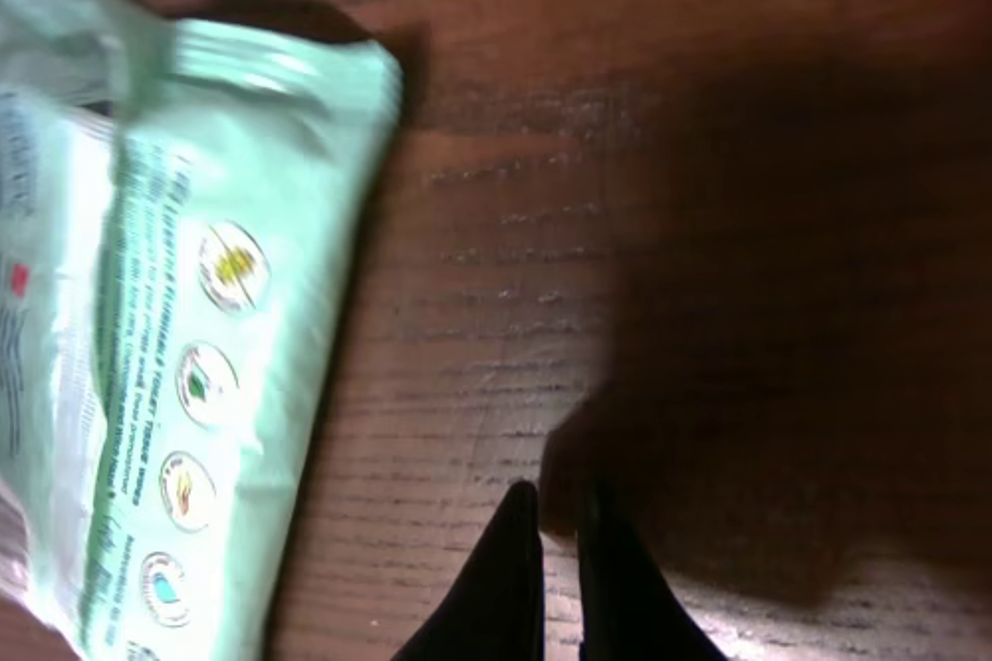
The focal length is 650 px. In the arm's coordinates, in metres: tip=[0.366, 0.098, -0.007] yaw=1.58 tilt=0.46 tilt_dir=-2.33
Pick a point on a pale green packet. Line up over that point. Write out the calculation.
Pale green packet: at (171, 145)
Where the gripper would land: (561, 522)
Gap right in the picture ≈ -0.059 m
Gap up in the picture ≈ 0.058 m
Picture right, in the arm's axes = (cos(yaw), sin(yaw)) = (cos(1.58), sin(1.58)) = (-0.009, 1.000)
Picture up, in the arm's axes = (-sin(yaw), cos(yaw)) = (-1.000, -0.009)
Move = gap right × picture right + gap up × picture up = -0.059 × (-0.009, 1.000) + 0.058 × (-1.000, -0.009) = (-0.057, -0.060) m
New position = tip + move = (0.366, 0.098) + (-0.057, -0.060) = (0.309, 0.038) m
Distance to move = √((-0.057)² + (-0.060)²) = 0.083 m
Lined up before the move (within 0.02 m)? 0.083 ≥ 0.02, so no
